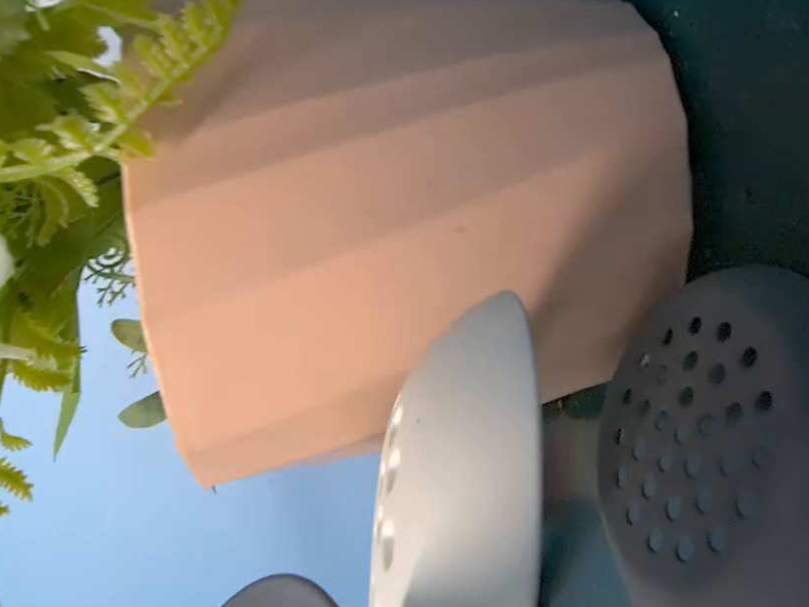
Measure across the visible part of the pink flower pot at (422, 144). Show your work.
Physical size ~ 18.0 cm
Opposite edges: (132, 244), (684, 125)
Apparent size = sqrt((684 - 132)**2 + (244 - 125)**2) = 565 px
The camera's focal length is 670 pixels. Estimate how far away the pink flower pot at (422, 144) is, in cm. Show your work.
Distance = focal length * physical size / apparent size = 670 * 18.0 / 565 = 21.3 cm
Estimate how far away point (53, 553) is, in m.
0.63
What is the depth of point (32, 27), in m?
0.16
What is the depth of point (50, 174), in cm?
17.2
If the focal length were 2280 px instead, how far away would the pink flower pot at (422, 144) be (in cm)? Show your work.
Distance = focal length * physical size / apparent size = 2280 * 18.0 / 565 = 72.6 cm
